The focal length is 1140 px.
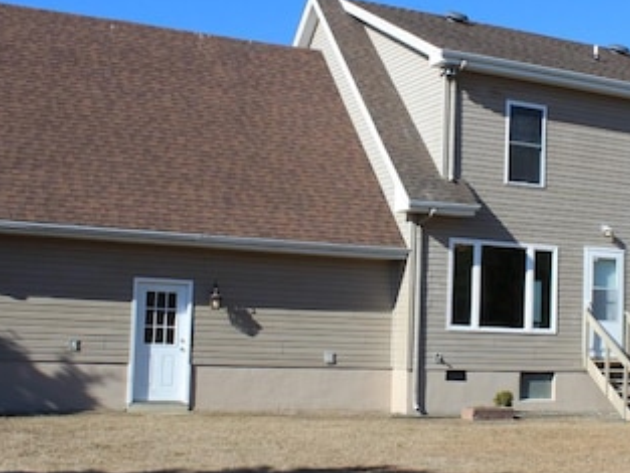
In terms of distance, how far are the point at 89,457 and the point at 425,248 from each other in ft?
25.8

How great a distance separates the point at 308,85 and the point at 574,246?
18.9 feet

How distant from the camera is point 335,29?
21.2 meters

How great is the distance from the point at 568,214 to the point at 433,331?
11.1 ft

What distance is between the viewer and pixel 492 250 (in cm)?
1857

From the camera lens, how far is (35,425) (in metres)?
14.4

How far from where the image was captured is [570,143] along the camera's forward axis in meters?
19.4

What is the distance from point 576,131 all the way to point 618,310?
325 centimetres

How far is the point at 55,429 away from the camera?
14.0 meters

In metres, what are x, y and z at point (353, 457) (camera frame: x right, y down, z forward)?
(0.41, 2.33, 12.02)

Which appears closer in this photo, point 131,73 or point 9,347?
point 9,347

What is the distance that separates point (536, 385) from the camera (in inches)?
743

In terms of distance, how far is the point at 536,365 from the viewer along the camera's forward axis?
61.5 feet

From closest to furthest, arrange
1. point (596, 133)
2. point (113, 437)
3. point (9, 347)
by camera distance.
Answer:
1. point (113, 437)
2. point (9, 347)
3. point (596, 133)

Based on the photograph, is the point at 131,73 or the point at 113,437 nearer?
the point at 113,437

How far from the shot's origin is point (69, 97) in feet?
61.5

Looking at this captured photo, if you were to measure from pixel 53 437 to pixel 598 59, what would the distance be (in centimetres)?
1305

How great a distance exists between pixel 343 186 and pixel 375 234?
124cm

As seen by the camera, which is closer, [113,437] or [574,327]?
[113,437]

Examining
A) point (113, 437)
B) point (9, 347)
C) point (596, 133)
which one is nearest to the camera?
point (113, 437)

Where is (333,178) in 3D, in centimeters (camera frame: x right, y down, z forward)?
(31, -97, 1893)

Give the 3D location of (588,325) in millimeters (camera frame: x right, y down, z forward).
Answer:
(4695, 1527, 19188)

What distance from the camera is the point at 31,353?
54.4 ft
